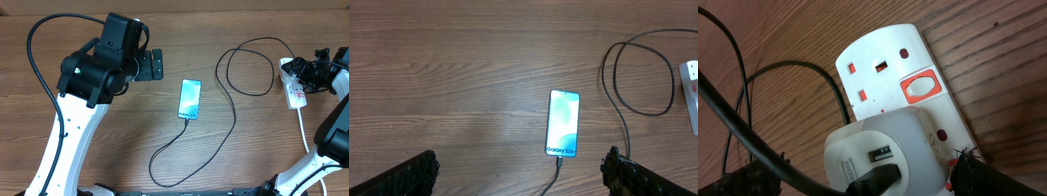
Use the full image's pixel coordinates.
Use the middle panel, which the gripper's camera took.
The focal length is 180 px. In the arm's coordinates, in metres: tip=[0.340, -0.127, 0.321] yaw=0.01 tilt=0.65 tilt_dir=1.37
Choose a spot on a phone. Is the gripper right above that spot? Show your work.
Phone: pixel (563, 122)
Going straight down, the gripper lands at: (501, 136)
Gap right in the picture ≈ 0.150 m
Gap up in the picture ≈ 0.034 m
Picture right, in the arm's axes = (cos(yaw), sin(yaw)) = (cos(0.01), sin(0.01)) = (1.000, 0.010)
Picture up, in the arm's axes = (-sin(yaw), cos(yaw)) = (-0.010, 1.000)
Move = gap right · picture right + gap up · picture up = 0.150 · (1.000, 0.010) + 0.034 · (-0.010, 1.000) = (0.150, 0.036) m
Goal = tip + move = (0.340, -0.127) + (0.150, 0.036) = (0.490, -0.091) m
Distance to move = √(0.150² + 0.036²) = 0.154 m
Lined up (within 0.02 m)? 0.154 ≥ 0.02, so no
